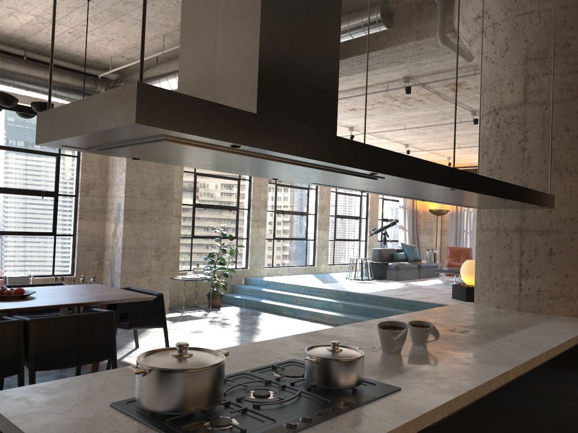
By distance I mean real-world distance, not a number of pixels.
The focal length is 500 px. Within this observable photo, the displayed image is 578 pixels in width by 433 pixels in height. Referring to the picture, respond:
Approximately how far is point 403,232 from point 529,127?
451 inches

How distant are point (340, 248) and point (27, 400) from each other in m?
11.8

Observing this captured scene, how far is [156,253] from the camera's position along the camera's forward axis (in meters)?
8.28

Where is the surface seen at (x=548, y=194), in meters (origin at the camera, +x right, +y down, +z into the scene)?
(1.68, -0.14, 3.25)

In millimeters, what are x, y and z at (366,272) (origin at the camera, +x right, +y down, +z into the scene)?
(1779, 1284, 11560)

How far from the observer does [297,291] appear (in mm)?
9495

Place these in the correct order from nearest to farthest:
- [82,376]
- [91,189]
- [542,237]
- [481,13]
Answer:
[82,376]
[542,237]
[481,13]
[91,189]

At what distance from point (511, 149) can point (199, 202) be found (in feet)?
22.4

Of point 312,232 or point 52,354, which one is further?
point 312,232

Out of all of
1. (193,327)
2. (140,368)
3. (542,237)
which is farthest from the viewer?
(193,327)

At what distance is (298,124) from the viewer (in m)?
1.55

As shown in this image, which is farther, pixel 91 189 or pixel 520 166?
pixel 91 189

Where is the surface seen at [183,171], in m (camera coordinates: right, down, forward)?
(-1.98, -0.85, 9.34)

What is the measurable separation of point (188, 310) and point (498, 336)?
675 centimetres

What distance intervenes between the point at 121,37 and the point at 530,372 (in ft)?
19.2

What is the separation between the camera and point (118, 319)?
16.7ft

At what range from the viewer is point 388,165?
71.1 inches

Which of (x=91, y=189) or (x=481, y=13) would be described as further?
(x=91, y=189)

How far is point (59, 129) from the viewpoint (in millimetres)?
1316

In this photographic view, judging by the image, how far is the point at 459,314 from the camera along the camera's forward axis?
11.3ft

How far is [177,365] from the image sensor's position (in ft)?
4.63

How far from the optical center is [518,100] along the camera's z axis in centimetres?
379

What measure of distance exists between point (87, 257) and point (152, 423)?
23.8 ft
